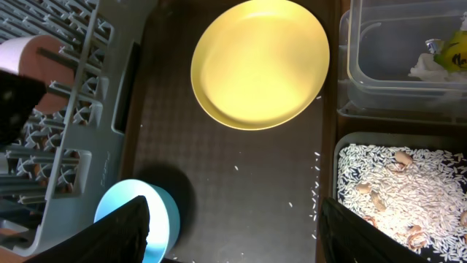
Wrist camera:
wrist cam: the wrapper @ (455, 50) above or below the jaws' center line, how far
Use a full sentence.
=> Looking through the wrist camera, the vertical separation between the gripper's forward line and the wrapper @ (455, 50) is 0.048 meters up.
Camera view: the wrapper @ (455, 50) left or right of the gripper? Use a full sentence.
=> The side of the gripper that the wrapper @ (455, 50) is on is the right.
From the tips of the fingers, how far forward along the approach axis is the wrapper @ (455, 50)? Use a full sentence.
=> Along the gripper's pointing direction, the wrapper @ (455, 50) lies ahead of the fingertips by 0.156 meters.
